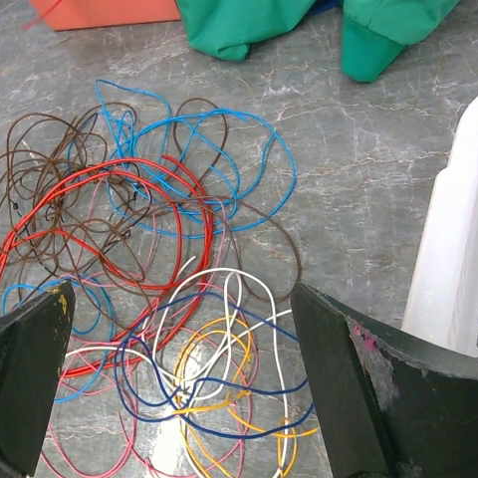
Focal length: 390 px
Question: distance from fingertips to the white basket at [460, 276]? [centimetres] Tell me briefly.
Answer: Something like 12 centimeters.

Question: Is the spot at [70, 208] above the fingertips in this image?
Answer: Yes.

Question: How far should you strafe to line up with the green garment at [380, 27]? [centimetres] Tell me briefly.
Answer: My estimate is 15 centimeters to the right.

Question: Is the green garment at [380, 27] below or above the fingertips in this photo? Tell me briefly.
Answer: The green garment at [380, 27] appears above the fingertips in the photo.

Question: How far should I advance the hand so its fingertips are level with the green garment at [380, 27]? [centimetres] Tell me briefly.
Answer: Something like 23 centimeters.

